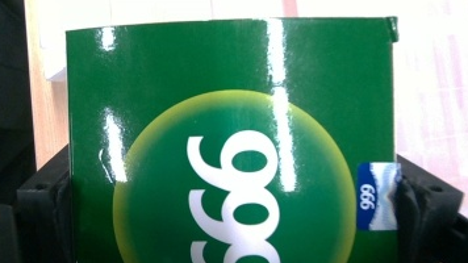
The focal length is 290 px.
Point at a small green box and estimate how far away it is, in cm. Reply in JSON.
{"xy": [232, 112], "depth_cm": 6.6}
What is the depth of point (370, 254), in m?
0.069
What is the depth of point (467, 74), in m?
0.281
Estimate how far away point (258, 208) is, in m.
0.067
